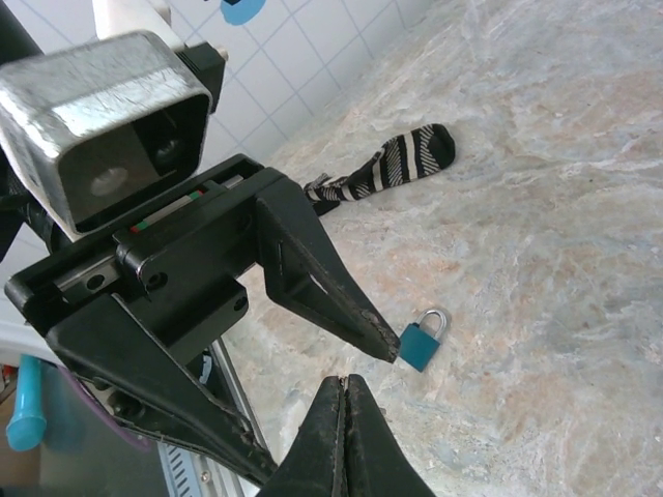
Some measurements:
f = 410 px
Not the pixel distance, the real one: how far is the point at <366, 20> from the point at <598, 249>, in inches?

22.3 in

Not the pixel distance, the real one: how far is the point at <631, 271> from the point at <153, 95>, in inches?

15.6 in

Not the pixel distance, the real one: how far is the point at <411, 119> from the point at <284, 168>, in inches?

8.7 in

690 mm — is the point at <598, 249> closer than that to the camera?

yes

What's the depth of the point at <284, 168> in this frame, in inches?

26.5 in

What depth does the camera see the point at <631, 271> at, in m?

0.348 m

